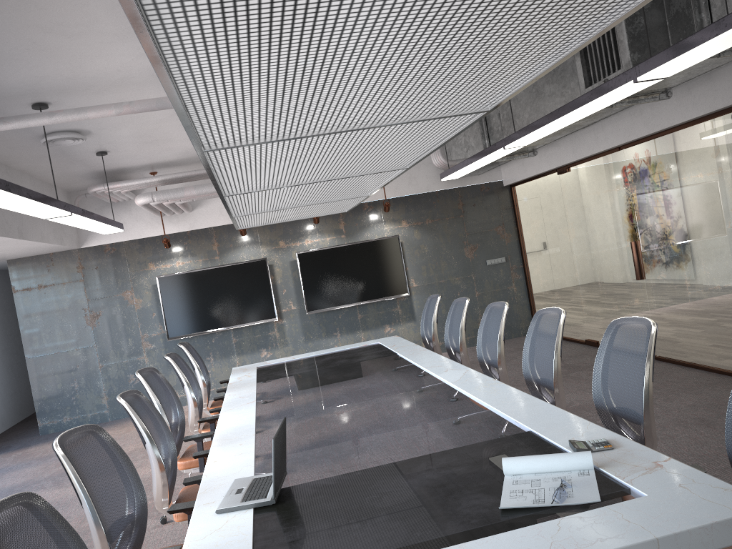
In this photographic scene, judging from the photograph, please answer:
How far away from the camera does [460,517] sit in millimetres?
2268

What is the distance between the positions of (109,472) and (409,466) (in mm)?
1392

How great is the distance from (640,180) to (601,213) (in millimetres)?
924

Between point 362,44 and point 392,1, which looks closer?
point 392,1

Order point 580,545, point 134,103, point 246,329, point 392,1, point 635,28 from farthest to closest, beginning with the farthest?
1. point 246,329
2. point 134,103
3. point 635,28
4. point 580,545
5. point 392,1

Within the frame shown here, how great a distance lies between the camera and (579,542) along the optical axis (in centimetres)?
194

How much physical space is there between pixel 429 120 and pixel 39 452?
23.7ft

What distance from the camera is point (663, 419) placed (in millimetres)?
5134

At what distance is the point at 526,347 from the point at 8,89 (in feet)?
13.5

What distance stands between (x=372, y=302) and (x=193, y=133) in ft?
24.8

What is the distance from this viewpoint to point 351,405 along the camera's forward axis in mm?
4283

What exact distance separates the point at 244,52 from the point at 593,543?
1.75 m

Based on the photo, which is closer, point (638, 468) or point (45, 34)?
point (638, 468)

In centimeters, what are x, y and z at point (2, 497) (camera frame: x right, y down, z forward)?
(-359, 220, 625)

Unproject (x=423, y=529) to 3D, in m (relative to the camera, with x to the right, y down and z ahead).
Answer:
(0.20, 0.90, 2.23)

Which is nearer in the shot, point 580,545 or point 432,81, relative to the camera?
point 580,545

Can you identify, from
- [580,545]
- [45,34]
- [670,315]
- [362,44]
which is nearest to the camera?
[362,44]

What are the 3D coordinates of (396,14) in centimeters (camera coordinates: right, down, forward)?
(8, -65, 160)

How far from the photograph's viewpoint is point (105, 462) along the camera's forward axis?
2.96 meters

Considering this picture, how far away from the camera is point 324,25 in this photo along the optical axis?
5.20 ft

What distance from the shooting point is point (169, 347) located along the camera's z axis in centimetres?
933

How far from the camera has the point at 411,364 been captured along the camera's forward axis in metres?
5.42

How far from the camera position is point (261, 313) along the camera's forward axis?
942 centimetres
